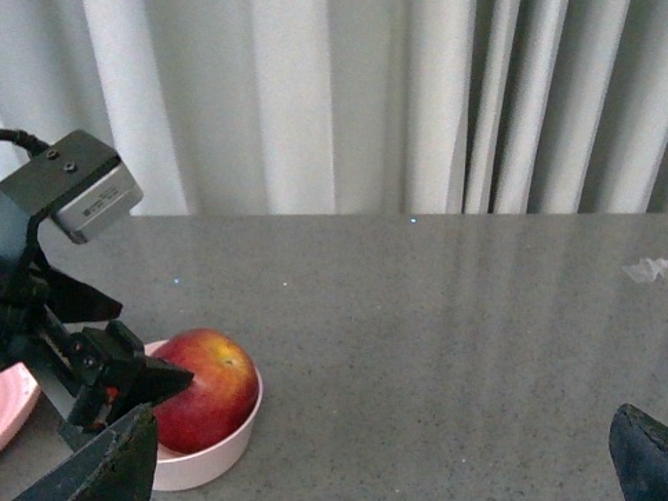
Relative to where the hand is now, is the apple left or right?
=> left
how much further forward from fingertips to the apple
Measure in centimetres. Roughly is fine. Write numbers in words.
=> twenty centimetres
